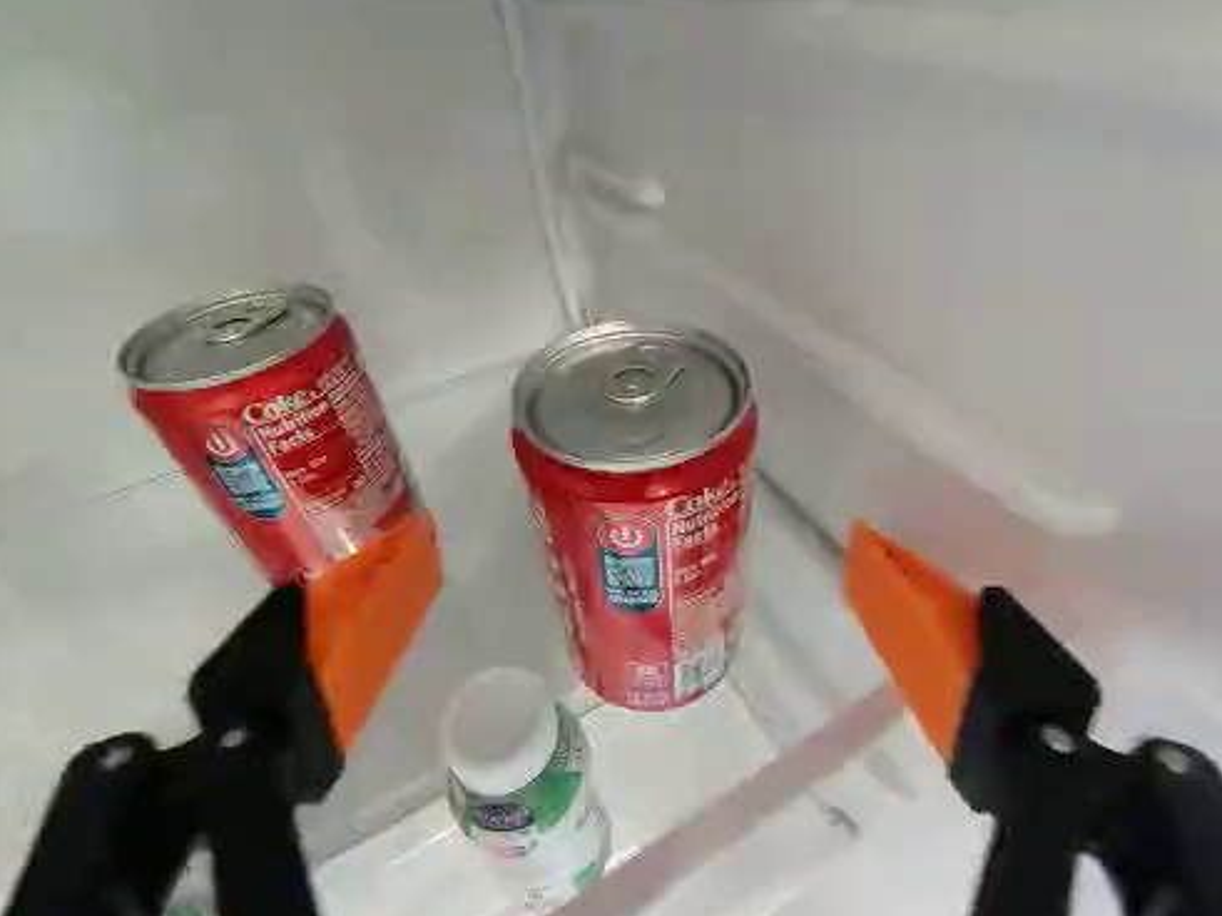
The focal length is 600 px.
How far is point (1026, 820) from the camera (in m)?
0.094
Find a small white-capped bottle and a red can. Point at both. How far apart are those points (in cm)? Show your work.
Small white-capped bottle: pixel (526, 792), depth ≈ 20.8 cm
Red can: pixel (638, 514), depth ≈ 12.0 cm
Offset across the image ≈ 12.0 cm
Depth offset = 20.8 − 12.0 = 8.8 cm
Total distance = √(offset across the image² + depth offset²) = √(12.0² + 8.8²) = 14.9 cm
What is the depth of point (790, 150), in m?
0.168
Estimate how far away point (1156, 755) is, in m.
0.105
